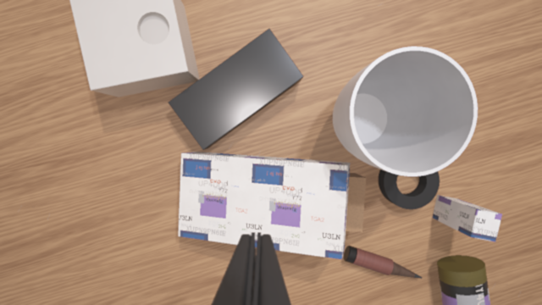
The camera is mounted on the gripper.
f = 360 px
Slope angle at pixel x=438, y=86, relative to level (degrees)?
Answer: 88°
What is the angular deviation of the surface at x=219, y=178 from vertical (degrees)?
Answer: 73°
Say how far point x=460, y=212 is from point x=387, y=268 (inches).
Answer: 3.8 inches
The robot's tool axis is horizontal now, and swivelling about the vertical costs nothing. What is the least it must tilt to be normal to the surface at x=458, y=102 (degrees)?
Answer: 1°
